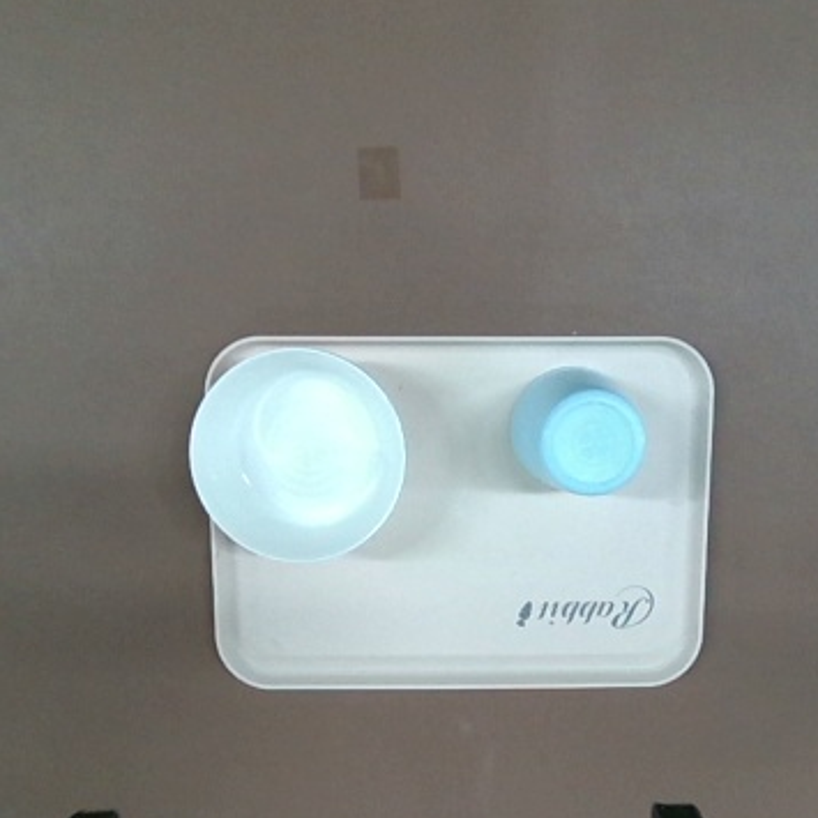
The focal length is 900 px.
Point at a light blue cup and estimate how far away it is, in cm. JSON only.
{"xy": [574, 429], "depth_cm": 45.9}
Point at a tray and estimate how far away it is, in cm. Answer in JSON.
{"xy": [498, 581], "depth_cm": 56.3}
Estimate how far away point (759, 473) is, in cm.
55.6
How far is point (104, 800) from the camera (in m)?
0.58
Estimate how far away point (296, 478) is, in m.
0.54
